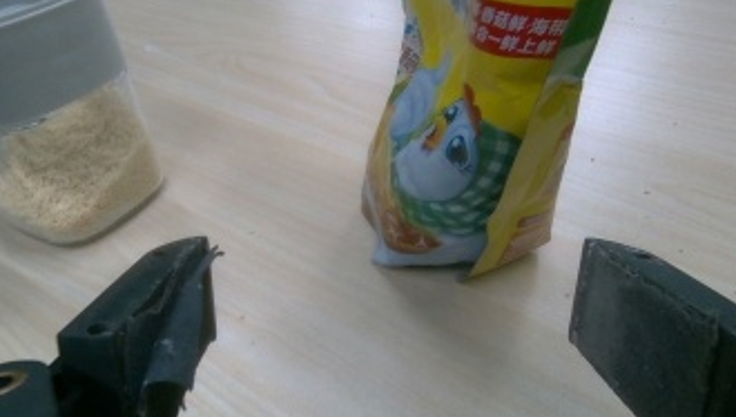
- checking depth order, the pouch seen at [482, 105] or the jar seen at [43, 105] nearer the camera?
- That would be the pouch.
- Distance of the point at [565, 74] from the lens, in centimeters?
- That's 12.2 cm.
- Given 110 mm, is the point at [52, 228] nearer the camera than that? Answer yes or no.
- no
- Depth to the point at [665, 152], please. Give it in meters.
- It's about 0.281 m away.
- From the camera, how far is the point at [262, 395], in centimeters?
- 17.1 cm, roughly.
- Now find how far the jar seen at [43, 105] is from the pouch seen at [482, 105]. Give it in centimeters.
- I get 16.7 cm.
